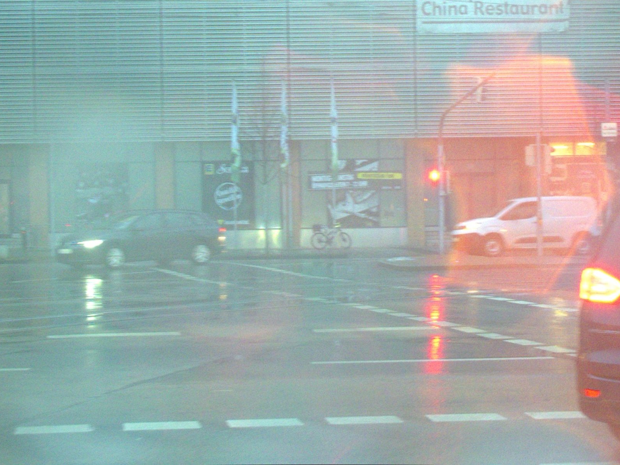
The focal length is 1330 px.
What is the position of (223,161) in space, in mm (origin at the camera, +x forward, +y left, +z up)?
(56820, 3708, 2998)

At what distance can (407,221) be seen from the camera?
56891mm

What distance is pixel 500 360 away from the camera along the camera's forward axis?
279 inches

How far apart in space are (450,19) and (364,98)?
4.93m

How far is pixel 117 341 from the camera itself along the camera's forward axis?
14360 millimetres

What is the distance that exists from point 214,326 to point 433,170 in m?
11.5

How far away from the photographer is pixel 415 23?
5621cm

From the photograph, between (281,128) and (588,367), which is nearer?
(588,367)

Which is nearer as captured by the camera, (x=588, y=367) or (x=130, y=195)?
(x=588, y=367)

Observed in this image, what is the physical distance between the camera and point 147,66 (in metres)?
56.1

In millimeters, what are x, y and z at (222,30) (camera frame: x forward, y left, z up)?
(56247, 3702, 8508)

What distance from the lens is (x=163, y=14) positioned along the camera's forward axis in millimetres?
56015

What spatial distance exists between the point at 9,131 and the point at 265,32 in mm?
11571

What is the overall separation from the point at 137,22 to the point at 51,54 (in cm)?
386

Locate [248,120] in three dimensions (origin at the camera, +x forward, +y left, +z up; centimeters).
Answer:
(5438, 250, 457)

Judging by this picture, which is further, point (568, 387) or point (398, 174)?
point (398, 174)

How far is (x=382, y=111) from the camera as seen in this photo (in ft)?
185

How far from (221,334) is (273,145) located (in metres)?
8.33

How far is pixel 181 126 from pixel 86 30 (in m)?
5.67

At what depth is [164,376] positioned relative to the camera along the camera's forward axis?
452 inches

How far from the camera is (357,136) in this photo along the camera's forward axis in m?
56.2
